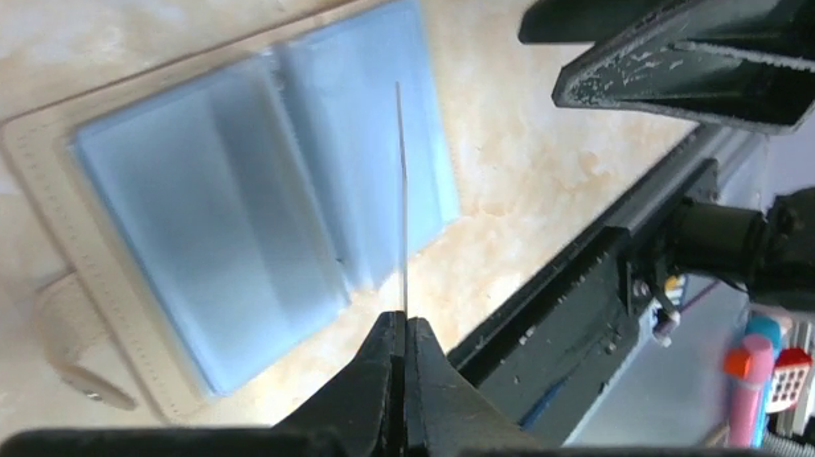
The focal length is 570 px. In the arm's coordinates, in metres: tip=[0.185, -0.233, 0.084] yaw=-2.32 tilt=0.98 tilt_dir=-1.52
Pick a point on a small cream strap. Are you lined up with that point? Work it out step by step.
Small cream strap: at (72, 329)
Going straight down, the gripper lands at: (258, 283)
Gap right in the picture: about -0.057 m
Gap up in the picture: about -0.004 m
Picture right, in the arm's axes = (cos(yaw), sin(yaw)) = (cos(-2.32), sin(-2.32)) = (-0.681, -0.732)
Picture up, in the arm's axes = (-sin(yaw), cos(yaw)) = (0.732, -0.681)
Move = gap right * picture right + gap up * picture up = -0.057 * (-0.681, -0.732) + (-0.004) * (0.732, -0.681) = (0.036, 0.044) m
Goal = tip + move = (0.185, -0.233) + (0.036, 0.044) = (0.221, -0.189) m
Distance to move = sqrt(0.036^2 + 0.044^2) = 0.057 m
Lined up (within 0.02 m)? 0.057 >= 0.02, so no
